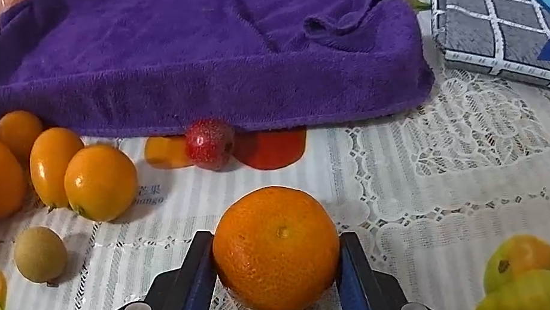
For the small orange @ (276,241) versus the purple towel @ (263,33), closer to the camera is the small orange.
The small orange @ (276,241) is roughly 3.8 centimeters across.
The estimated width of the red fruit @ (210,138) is 2.1 centimeters.
